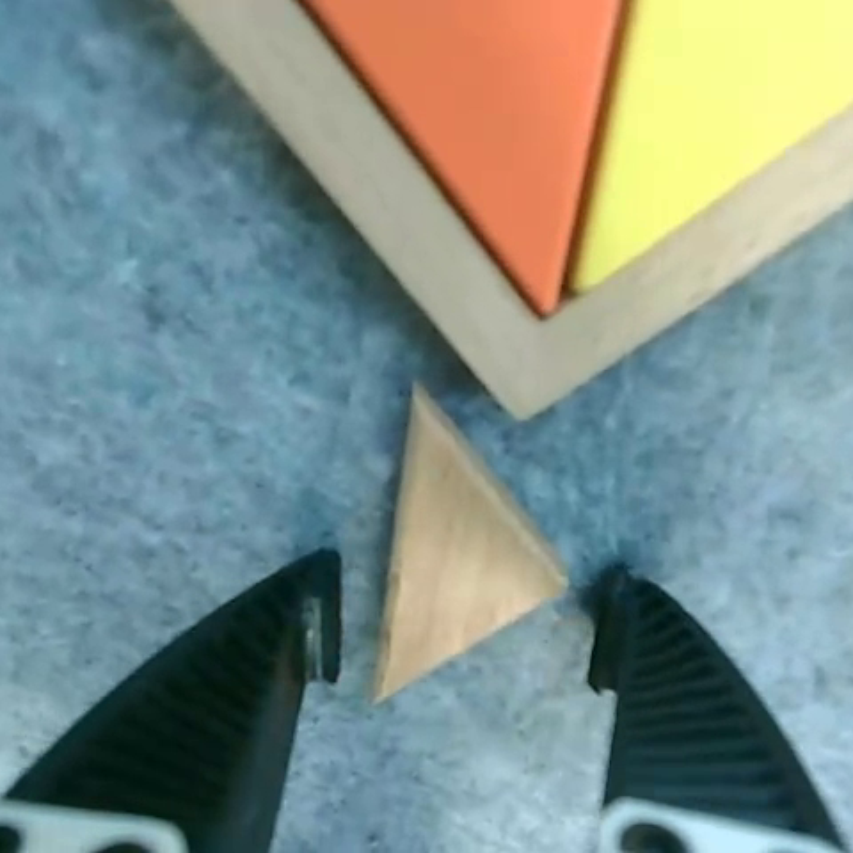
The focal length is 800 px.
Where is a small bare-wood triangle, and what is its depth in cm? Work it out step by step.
Position in the image: (459, 542)
Edge pixels: (391, 542), (558, 562)
Apparent size = sqrt((558 - 391)**2 + (562 - 542)**2) = 168 px
Real size ~ 2.3 cm
Depth = focal length * real size / apparent size = 800 * 2.3 / 168 = 11.0 cm
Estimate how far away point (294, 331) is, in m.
0.101
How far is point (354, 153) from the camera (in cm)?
8.4
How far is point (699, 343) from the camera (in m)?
0.100
